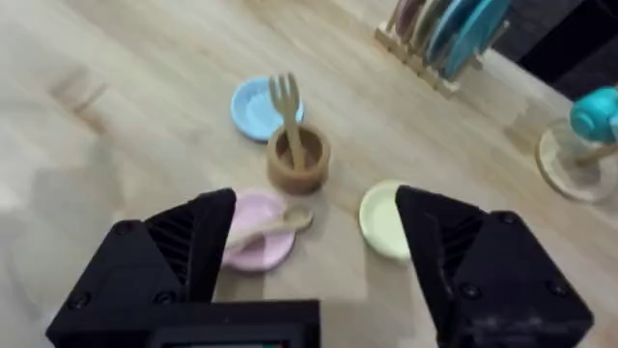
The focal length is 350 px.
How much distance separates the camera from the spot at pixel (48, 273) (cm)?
Maybe 31.3 cm.

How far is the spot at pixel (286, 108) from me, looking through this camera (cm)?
Around 31.0 cm.

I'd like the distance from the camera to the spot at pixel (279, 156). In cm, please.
The depth is 33.1 cm.

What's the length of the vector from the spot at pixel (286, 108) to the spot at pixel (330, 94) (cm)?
Roughly 12.2 cm in a straight line.

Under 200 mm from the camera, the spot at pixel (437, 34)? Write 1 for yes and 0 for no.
0

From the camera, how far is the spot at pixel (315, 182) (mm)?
It's roughly 338 mm from the lens.

